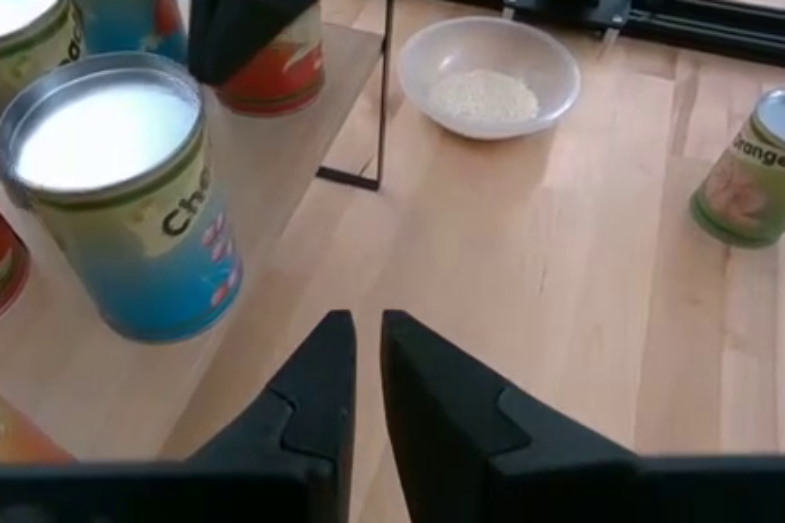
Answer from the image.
the blue-labelled can located at (104, 143) to the white bowl located at (465, 44) straight line = 459 mm
the white bowl_width = 156 mm
the blue-labelled can located at (104, 143) real-world length = 112 mm
more remote of the blue-labelled can located at (104, 143) and the white bowl = the white bowl
